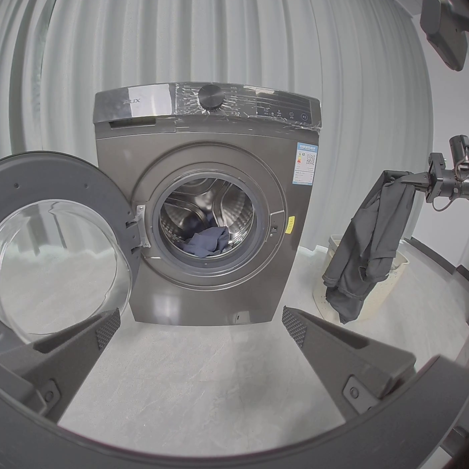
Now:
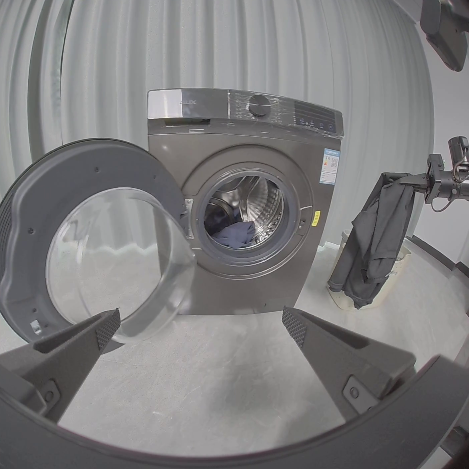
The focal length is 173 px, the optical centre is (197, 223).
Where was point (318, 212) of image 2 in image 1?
[292, 217]
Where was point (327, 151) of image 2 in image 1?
[300, 146]
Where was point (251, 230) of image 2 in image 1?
[224, 236]
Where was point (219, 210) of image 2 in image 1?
[194, 214]
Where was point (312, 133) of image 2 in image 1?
[280, 125]
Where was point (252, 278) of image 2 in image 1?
[220, 289]
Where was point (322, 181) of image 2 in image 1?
[295, 181]
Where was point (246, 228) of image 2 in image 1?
[219, 234]
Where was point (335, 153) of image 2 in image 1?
[311, 148]
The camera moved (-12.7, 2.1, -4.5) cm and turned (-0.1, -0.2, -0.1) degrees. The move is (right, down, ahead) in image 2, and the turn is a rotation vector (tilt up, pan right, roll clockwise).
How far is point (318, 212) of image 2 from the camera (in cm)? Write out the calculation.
In image 1: (292, 217)
Lens distortion: too large to triangulate
Estimated depth: about 50.6 cm
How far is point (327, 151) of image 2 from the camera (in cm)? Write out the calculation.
In image 1: (300, 146)
Lens distortion: too large to triangulate
Estimated depth: about 42.7 cm
